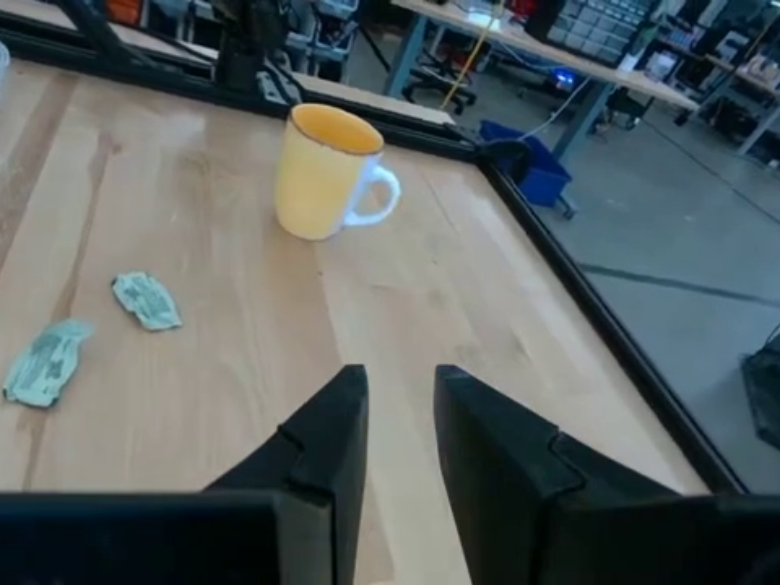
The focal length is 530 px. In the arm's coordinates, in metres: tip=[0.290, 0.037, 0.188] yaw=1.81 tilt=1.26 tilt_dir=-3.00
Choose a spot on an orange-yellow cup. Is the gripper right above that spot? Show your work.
Orange-yellow cup: at (319, 171)
Where the gripper would land: below the image
Error right in the image ≈ -0.001 m
Error up in the image ≈ 0.332 m
Image right, in the arm's axes = (cos(yaw), sin(yaw)) = (cos(1.81), sin(1.81)) = (-0.237, 0.972)
Image up, in the arm's axes = (-sin(yaw), cos(yaw)) = (-0.972, -0.237)
Move = error right × image right + error up × image up = -0.001 × (-0.237, 0.972) + 0.332 × (-0.972, -0.237) = (-0.322, -0.080) m
Goal = tip + move = (0.290, 0.037) + (-0.322, -0.080) = (-0.032, -0.043) m
Length of the move = √((-0.322)² + (-0.080)²) = 0.332 m
Lined up (within 0.02 m)? 0.332 ≥ 0.02, so no
